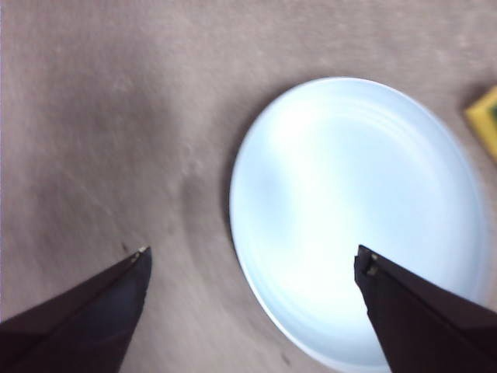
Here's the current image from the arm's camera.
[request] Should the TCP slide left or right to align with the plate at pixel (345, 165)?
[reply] I'm going with right.
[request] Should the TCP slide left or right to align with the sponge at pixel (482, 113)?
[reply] I'm going with right.
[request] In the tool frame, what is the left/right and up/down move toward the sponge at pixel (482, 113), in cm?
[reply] Shift 20.4 cm right and 2.3 cm up.
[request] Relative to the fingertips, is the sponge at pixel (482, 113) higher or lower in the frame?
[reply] In the frame, the sponge at pixel (482, 113) appears higher than the fingertips.
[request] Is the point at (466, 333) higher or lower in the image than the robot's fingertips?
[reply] The point at (466, 333) is lower in the image.
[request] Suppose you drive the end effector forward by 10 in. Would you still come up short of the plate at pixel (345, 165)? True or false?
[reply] False.
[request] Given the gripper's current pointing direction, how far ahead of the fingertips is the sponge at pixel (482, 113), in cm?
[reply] 20.5 cm forward.
